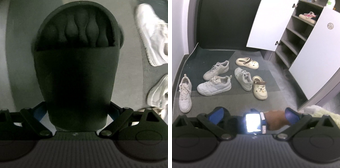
**Question:** How far does the spot at pixel x=127, y=76 lie from the point of view of this shot? Answer in a sentence.
**Answer:** The camera is 39.6 centimeters from the spot at pixel x=127, y=76.

**Question:** Judging by depth only, is the spot at pixel x=121, y=124 nearer to the viewer than the spot at pixel x=17, y=100?
**Answer:** yes

**Question:** At what distance from the camera does the spot at pixel x=124, y=83 appear? Answer in a sentence.
**Answer:** The depth is 39.8 centimeters.

**Question:** what depth is the spot at pixel x=159, y=66 at
Tell me briefly.
**Answer:** Roughly 45.5 centimeters from the viewpoint.

